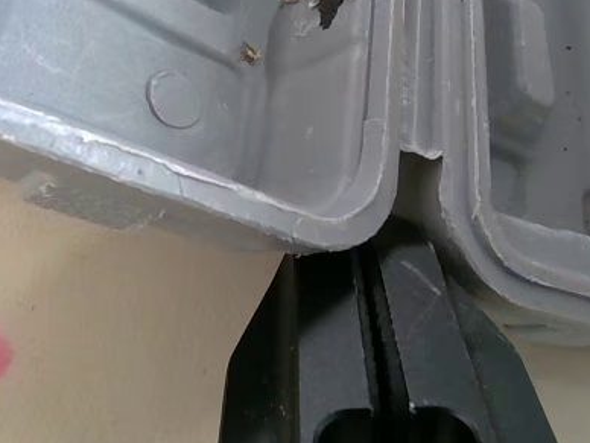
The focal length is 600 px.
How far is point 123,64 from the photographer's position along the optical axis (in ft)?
0.291

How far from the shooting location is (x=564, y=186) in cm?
12.4

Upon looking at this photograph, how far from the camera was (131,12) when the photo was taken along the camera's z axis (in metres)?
0.091

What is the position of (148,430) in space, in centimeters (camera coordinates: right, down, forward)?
(-2.3, 3.3, 9.9)

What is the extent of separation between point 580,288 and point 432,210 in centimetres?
2.7

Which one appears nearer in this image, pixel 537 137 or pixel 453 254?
pixel 453 254

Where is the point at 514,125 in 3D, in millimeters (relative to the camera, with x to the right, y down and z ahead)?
(44, -19, 119)

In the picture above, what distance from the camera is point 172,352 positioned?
10.3cm

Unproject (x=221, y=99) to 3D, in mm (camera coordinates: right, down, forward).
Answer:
(-12, -20, 97)

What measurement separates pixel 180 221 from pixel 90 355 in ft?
0.143

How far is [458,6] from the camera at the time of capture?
0.089m

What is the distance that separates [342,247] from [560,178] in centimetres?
7.4

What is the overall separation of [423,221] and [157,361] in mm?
51

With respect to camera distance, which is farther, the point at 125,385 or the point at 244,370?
the point at 125,385

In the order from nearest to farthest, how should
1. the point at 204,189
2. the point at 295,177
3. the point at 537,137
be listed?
the point at 204,189 < the point at 295,177 < the point at 537,137

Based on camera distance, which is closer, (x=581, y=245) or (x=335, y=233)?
(x=335, y=233)

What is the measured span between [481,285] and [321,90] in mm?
35

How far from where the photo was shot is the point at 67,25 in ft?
0.278

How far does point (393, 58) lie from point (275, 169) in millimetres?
24

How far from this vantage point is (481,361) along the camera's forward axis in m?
0.065

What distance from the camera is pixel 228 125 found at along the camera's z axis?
0.318 ft

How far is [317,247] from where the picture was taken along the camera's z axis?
6.8cm

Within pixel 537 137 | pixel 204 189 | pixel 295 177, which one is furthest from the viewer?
pixel 537 137
